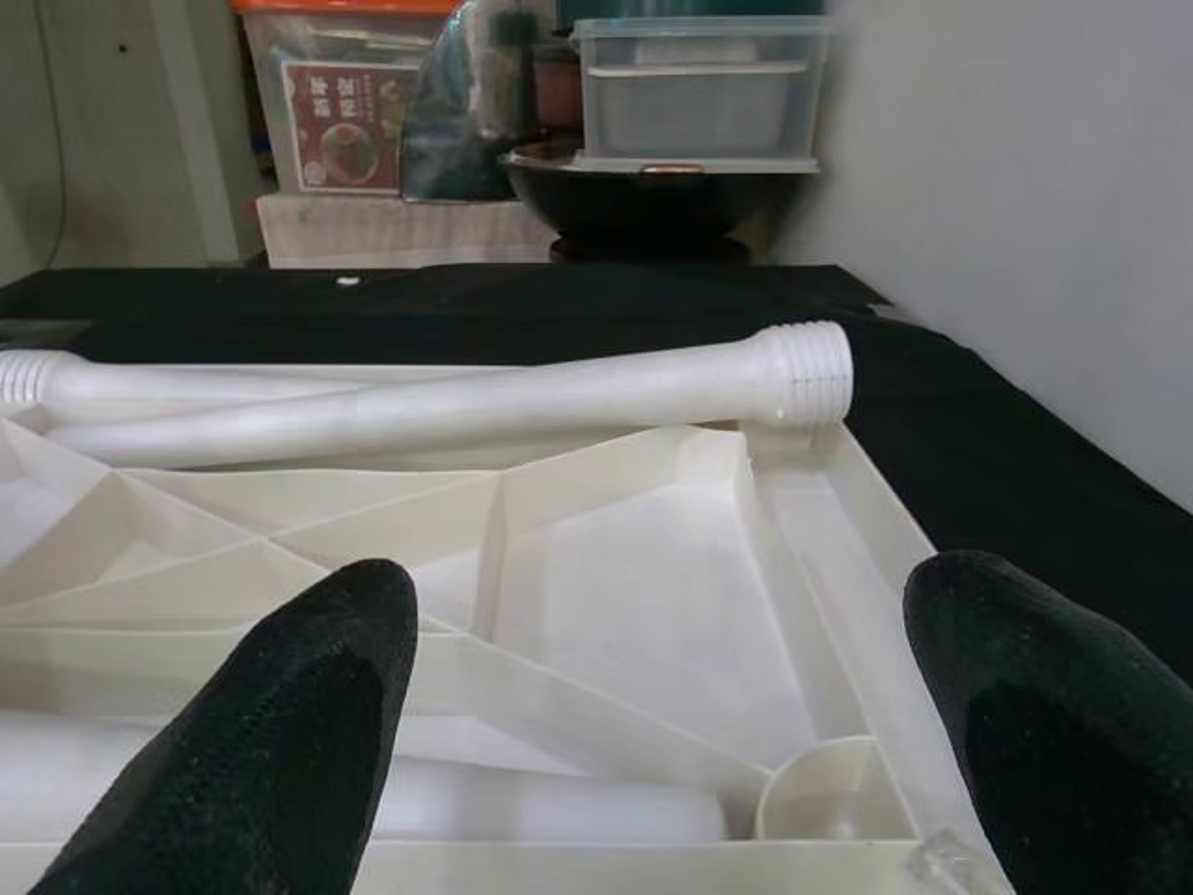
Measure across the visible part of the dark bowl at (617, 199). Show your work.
Actual size ≈ 27.6 cm
Endpoints: (514, 183), (744, 219)
Apparent size = √((744 − 514)² + (219 − 183)²) = 233 px
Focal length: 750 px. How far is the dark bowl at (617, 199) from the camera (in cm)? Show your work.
Distance = focal length × actual size ÷ apparent size = 750 × 27.6 ÷ 233 = 88.8 cm
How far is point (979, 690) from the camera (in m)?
0.082
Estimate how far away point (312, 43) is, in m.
1.015
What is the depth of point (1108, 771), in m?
0.063
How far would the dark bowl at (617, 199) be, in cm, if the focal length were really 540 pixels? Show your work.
Distance = focal length × actual size ÷ apparent size = 540 × 27.6 ÷ 233 = 64.0 cm
